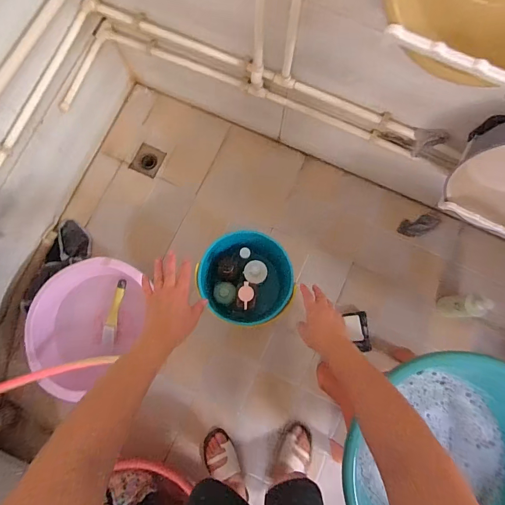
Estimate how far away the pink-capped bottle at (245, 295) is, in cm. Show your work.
Edge pixels: (245, 280), (245, 311)
Actual size ≈ 8.7 cm
Apparent size = 311 - 280 = 31 px
Focal length ≈ 340 px
Depth = focal length · actual size / apparent size = 340 · 8.7 / 31 = 95.4 cm
